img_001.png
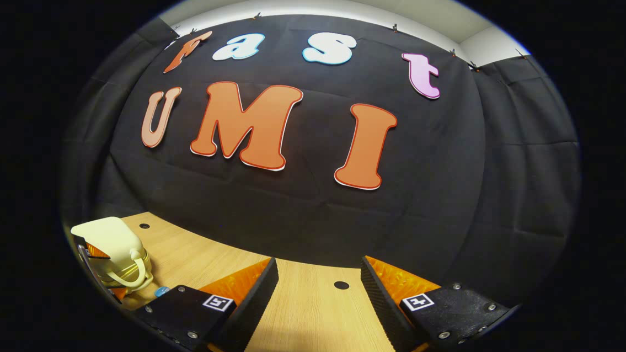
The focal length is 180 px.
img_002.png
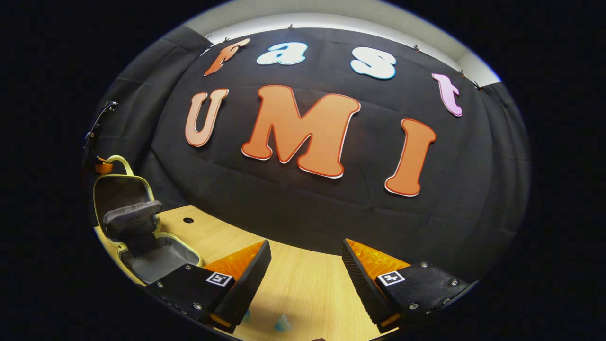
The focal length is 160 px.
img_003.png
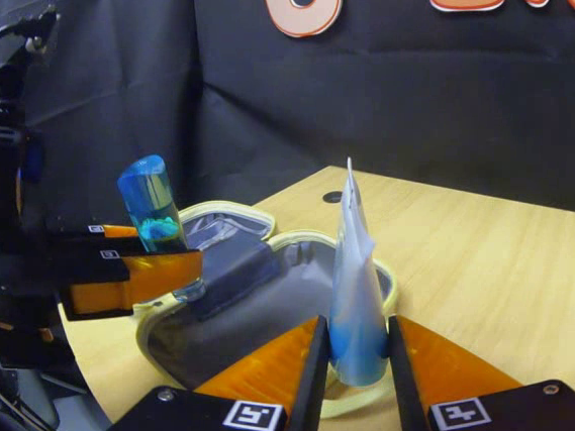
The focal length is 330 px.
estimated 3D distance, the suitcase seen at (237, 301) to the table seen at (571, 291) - 45 centimetres.
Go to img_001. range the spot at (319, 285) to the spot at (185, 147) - 71 centimetres.
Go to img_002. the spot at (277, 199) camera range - 52 centimetres.
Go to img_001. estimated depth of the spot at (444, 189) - 54 centimetres.
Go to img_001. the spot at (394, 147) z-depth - 53 centimetres.
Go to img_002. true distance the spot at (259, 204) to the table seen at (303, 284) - 36 centimetres.
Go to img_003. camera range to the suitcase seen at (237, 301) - 43 centimetres.
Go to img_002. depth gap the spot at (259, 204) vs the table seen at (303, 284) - 17 centimetres.
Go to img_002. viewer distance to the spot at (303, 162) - 48 centimetres.
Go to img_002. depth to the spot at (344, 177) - 47 centimetres.
